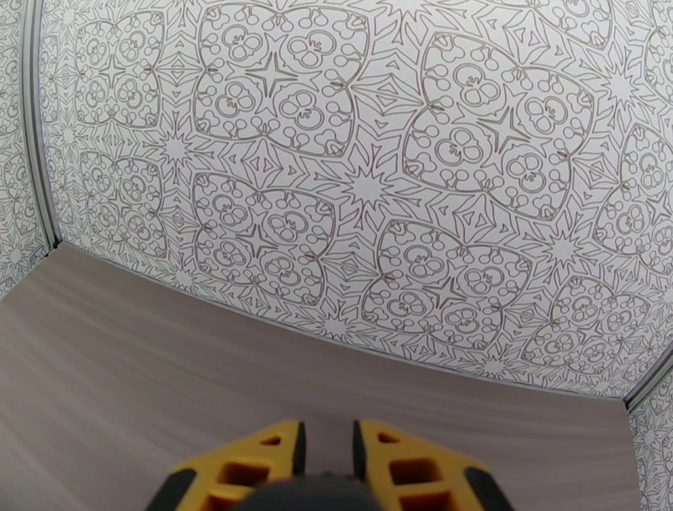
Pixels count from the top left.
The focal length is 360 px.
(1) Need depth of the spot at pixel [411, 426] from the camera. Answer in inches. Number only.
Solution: 14.8
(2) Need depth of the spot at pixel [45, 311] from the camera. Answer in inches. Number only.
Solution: 15.5
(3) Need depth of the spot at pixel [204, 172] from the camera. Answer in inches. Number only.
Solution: 16.0
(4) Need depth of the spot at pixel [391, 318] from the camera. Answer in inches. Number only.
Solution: 18.0
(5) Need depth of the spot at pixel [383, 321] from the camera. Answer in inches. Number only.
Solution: 18.2
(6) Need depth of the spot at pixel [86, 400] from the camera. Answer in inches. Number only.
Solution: 12.3
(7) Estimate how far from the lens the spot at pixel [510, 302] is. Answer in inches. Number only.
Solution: 15.8
